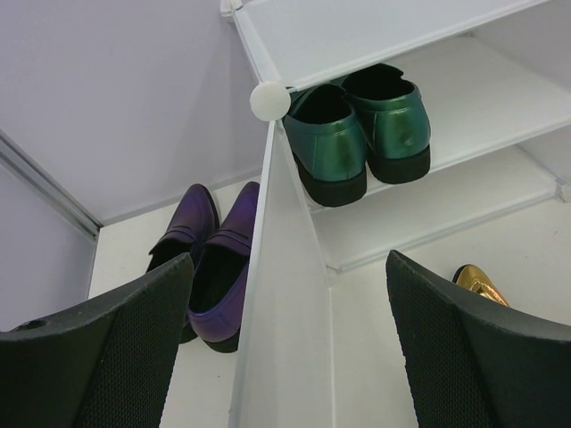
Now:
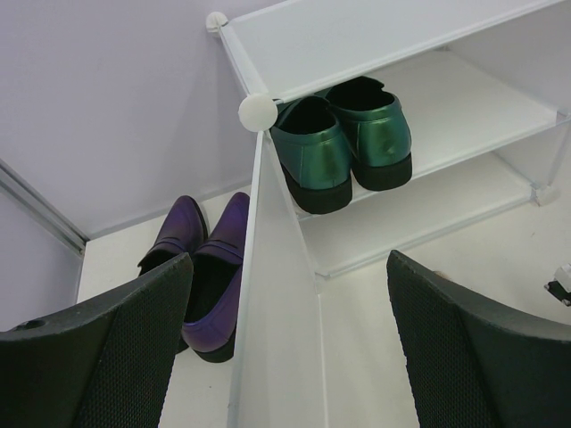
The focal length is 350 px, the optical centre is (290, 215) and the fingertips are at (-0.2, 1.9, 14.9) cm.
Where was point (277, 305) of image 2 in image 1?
[285, 301]
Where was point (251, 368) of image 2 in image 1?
[256, 365]
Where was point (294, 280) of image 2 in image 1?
[305, 274]
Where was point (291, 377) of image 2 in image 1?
[298, 374]
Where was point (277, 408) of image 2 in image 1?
[283, 408]
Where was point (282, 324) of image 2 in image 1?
[290, 320]
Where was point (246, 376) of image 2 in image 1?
[250, 377]
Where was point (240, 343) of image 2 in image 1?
[244, 341]
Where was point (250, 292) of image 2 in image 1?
[256, 287]
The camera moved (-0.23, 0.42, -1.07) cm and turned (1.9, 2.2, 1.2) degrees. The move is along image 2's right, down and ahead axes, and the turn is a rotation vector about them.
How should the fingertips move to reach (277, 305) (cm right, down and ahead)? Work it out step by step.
In image 1: (285, 301)
Lens distortion: small, but the parallax is too slight for a reliable depth
Estimated depth ≈ 27.6 cm
Right of the camera = (x − centre x) × depth / focal length = (277 − 290) × 27.6 / 350 = -1.0 cm
Down from the camera = (y − centre y) × depth / focal length = (305 − 215) × 27.6 / 350 = 7.1 cm
From the fingertips = (right, down, depth) − fingertips = (-1.0, 7.1, 27.6) − (-0.2, 1.9, 14.9) = (-0.8, 5.2, 12.7) cm
Would the fingertips close on that exact spot? no
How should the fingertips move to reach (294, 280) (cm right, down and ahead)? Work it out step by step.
In image 1: (305, 274)
Lens distortion: small
Without the rotation = (305, 274) rotated by (-1.9, -2.2, -1.2) degrees = (293, 286)
Disparity in y = 286 − 280 = 6 px, too small to triangulate
Estimated depth ≈ 37.1 cm
Right of the camera = (x − centre x) × depth / focal length = (294 − 290) × 37.1 / 350 = 0.4 cm
Down from the camera = (y − centre y) × depth / focal length = (280 − 215) × 37.1 / 350 = 6.9 cm
From the fingertips = (right, down, depth) − fingertips = (0.4, 6.9, 37.1) − (-0.2, 1.9, 14.9) = (0.6, 5.0, 22.2) cm
Would the fingertips close on that exact spot? no
